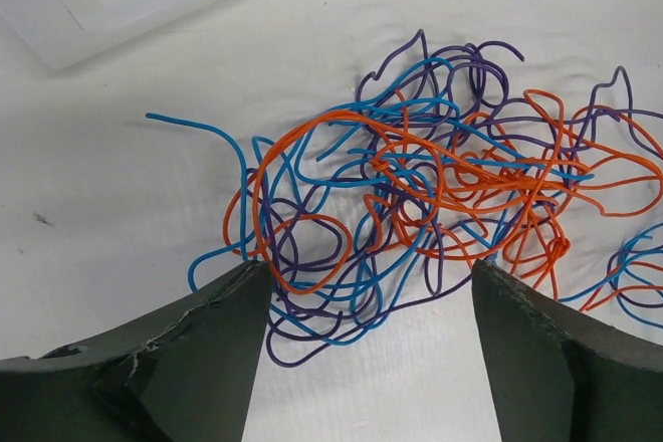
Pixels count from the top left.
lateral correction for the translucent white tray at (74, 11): Left
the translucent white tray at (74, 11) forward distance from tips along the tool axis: 8.6 cm
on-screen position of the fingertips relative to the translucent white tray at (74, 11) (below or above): Below
